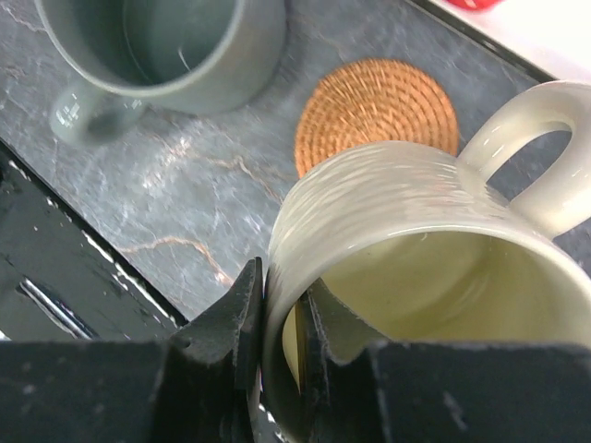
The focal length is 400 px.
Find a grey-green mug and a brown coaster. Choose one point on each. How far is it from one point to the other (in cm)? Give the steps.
Grey-green mug: at (171, 54), depth ~ 24.8 cm
Brown coaster: at (378, 101), depth ~ 23.8 cm
Offset across the image ~ 13.1 cm
Depth offset = 24.8 - 23.8 = 1.0 cm
Total distance = sqrt(offset across the image**2 + depth offset**2) = sqrt(13.1**2 + 1.0**2) = 13.1 cm
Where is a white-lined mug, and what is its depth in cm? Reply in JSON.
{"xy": [432, 254], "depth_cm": 17.3}
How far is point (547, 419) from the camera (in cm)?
3.0
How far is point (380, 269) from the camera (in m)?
0.18
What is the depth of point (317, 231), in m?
0.12
